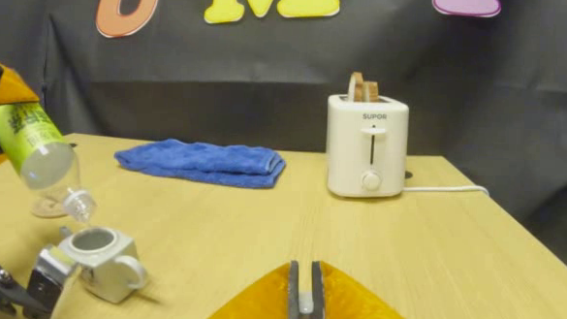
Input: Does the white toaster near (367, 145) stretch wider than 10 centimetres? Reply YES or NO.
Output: YES
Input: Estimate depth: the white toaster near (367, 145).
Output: ~46 centimetres
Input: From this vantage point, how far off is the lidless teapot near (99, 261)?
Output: ~18 centimetres
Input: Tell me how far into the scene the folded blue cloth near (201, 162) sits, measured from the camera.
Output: ~57 centimetres
